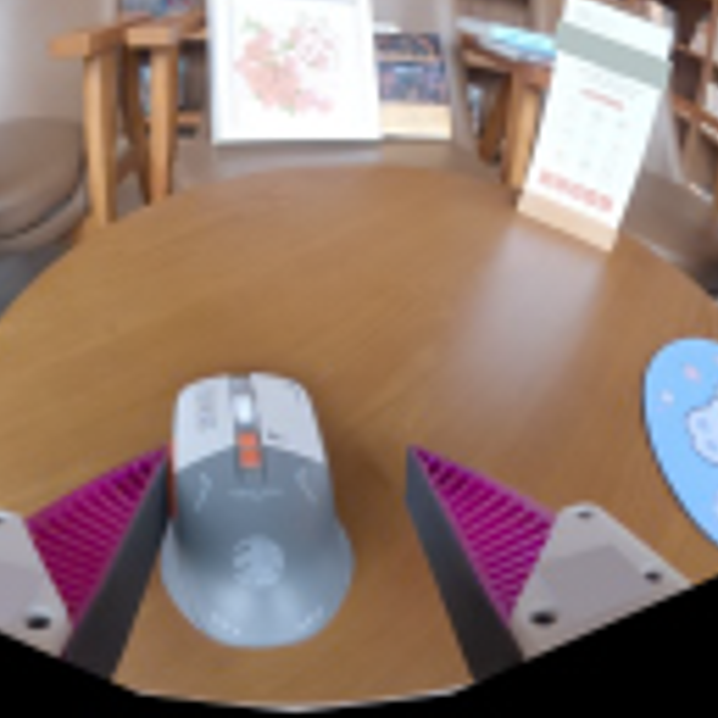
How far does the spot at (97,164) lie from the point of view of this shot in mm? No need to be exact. Roughly 635 millimeters.
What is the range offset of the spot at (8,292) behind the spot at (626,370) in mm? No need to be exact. Looks like 700 millimeters.
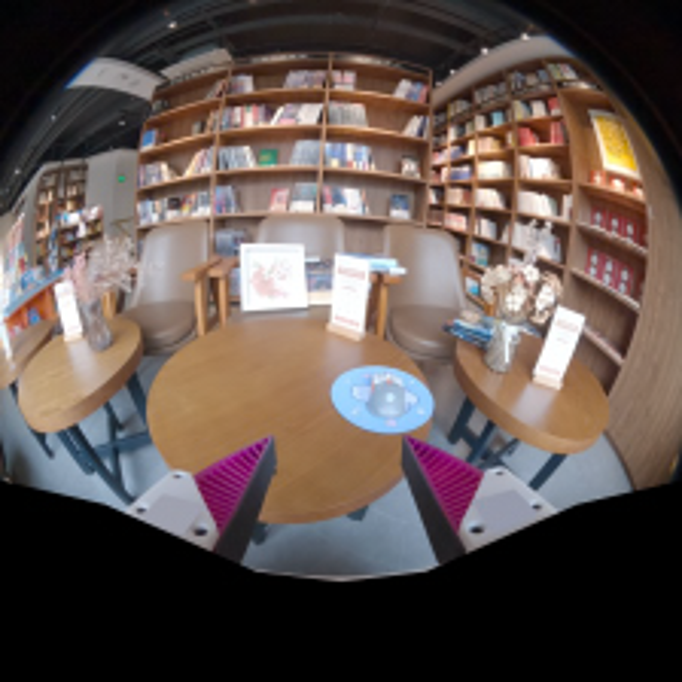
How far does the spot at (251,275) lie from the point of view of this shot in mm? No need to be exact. Roughly 1049 millimeters.
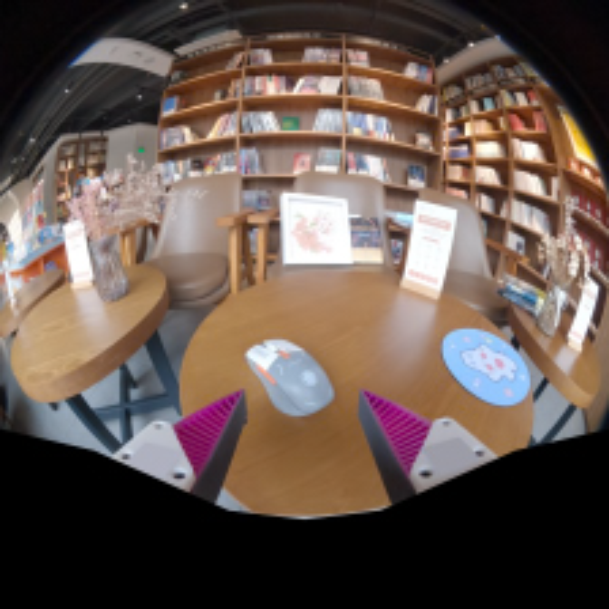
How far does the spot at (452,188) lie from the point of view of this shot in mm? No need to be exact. Roughly 2972 millimeters.
